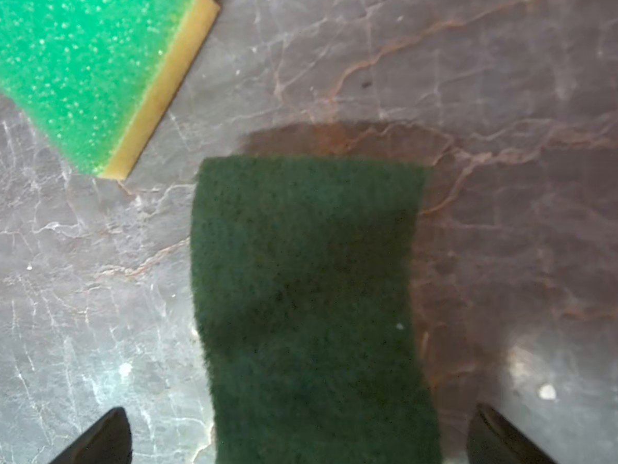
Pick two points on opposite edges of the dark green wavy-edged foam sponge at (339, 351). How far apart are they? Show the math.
Physical size: about 6.3 cm
Edges: (205, 359), (414, 348)
Size in pixels = sqrt((414 - 205)^2 + (359 - 348)^2) = 209 px
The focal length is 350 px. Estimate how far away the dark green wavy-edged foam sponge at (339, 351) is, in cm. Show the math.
Depth = focal length * physical size / size in pixels = 350 * 6.3 / 209 = 10.6 cm
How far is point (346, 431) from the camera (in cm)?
9.9
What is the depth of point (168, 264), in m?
0.135
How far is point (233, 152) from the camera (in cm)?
12.3
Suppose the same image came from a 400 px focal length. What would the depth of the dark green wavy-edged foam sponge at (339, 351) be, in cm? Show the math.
Depth = focal length * physical size / size in pixels = 400 * 6.3 / 209 = 12.1 cm
